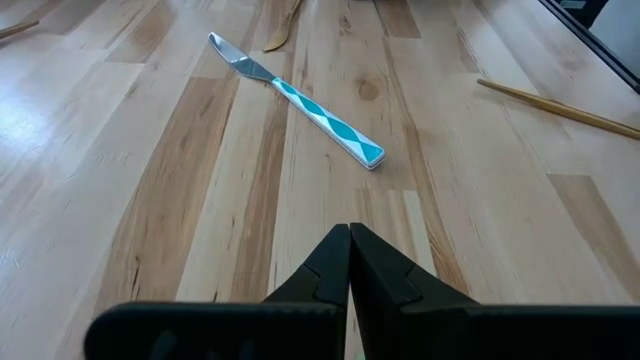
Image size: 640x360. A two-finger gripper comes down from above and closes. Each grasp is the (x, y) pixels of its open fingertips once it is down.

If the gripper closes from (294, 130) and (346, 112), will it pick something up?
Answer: Yes

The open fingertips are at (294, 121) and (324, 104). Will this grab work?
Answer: Yes

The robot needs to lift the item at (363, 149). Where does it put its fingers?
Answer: [[301, 128], [335, 110]]

